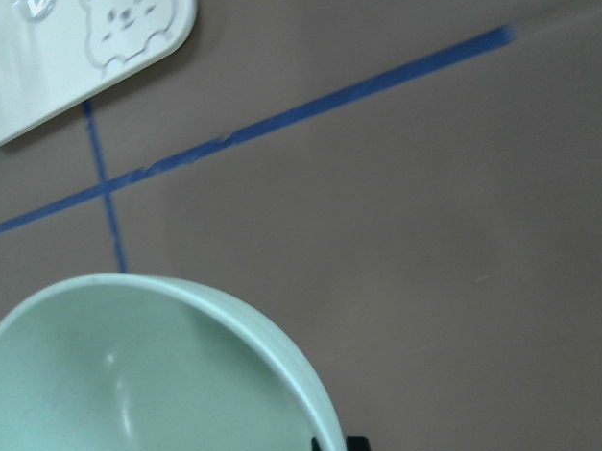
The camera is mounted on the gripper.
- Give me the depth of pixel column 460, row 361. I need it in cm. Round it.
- Approx. 25 centimetres
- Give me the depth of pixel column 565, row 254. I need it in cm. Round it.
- Approx. 22 centimetres
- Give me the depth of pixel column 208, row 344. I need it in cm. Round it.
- Approx. 18 centimetres
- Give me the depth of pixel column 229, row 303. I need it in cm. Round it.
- Approx. 18 centimetres
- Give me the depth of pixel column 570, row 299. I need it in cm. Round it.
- Approx. 22 centimetres
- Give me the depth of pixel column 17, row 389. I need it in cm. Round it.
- Approx. 17 centimetres
